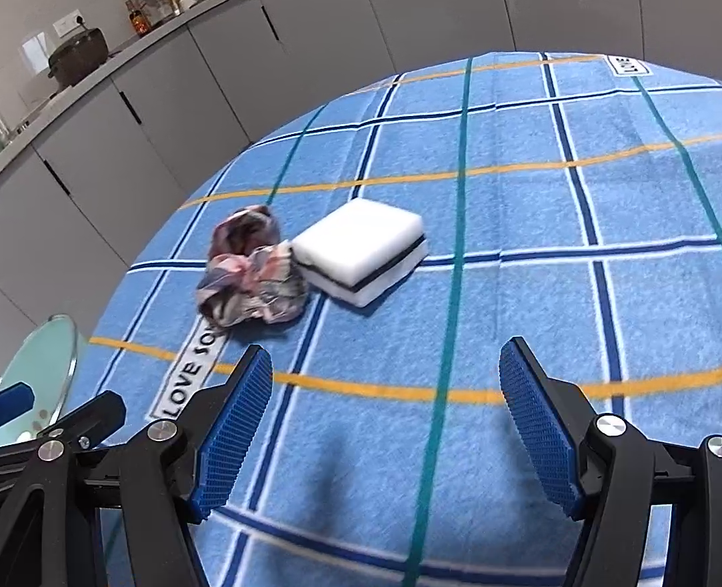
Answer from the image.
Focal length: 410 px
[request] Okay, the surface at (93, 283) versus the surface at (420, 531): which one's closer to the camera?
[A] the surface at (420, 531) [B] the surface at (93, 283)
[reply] [A] the surface at (420, 531)
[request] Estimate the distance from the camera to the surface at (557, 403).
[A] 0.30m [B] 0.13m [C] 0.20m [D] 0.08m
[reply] [D] 0.08m
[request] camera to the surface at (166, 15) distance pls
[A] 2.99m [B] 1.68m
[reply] [B] 1.68m
